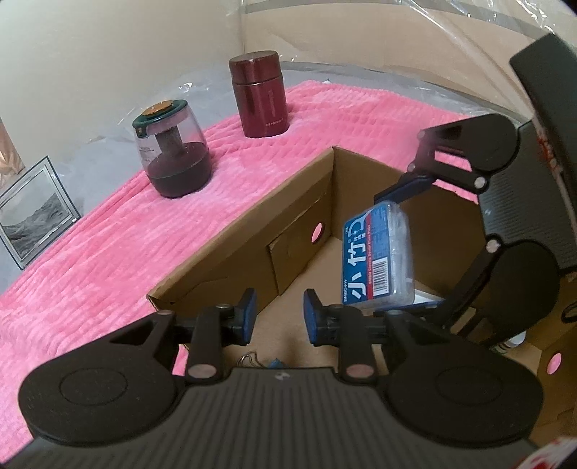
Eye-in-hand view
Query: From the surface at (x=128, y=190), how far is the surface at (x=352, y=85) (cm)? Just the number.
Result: 73.0
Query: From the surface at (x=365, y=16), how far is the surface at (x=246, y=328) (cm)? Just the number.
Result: 111.6
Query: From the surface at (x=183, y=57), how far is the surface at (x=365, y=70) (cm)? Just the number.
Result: 82.1
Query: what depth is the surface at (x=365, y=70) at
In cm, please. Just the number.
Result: 88.5
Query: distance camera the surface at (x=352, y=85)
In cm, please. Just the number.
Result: 77.3
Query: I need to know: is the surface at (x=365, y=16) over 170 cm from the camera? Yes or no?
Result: no
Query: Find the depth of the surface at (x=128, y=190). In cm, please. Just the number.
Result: 49.8
